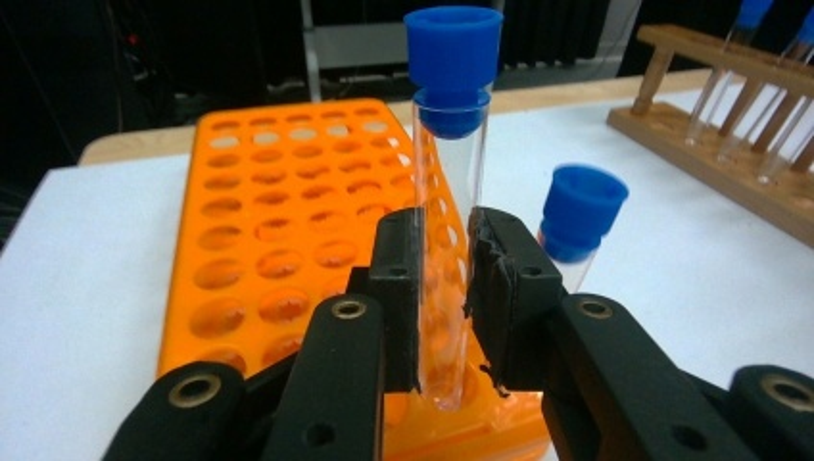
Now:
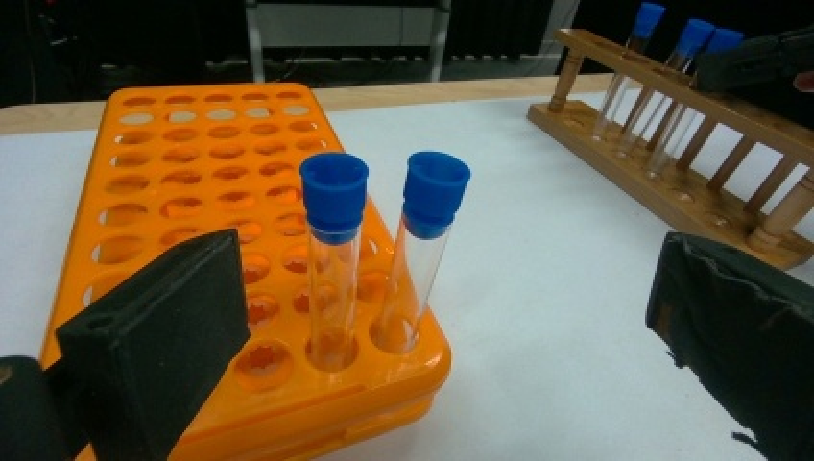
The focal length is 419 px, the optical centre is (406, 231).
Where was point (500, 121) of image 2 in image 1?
[577, 128]
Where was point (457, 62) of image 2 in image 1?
[509, 71]
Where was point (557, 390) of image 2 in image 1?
hidden
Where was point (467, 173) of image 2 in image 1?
[623, 189]
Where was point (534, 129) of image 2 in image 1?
[617, 135]
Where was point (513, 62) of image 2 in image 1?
[568, 68]
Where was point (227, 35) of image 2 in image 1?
[286, 59]
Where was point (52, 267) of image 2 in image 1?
[151, 289]
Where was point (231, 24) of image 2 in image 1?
[289, 48]
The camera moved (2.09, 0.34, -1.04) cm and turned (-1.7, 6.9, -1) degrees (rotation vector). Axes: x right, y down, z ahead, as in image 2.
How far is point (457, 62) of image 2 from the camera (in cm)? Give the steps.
In image 1: (509, 71)
Lens distortion: small
With the camera's turn undone = (509, 71) rotated by (1.7, -6.9, 1) degrees = (460, 62)
Parallax in x = 460 - 457 = 3 px, too small to triangulate
Depth by eye ~ 241.0 cm
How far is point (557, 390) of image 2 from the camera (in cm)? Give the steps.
In image 1: hidden, so can't triangulate
Depth by eye ~ 19.3 cm
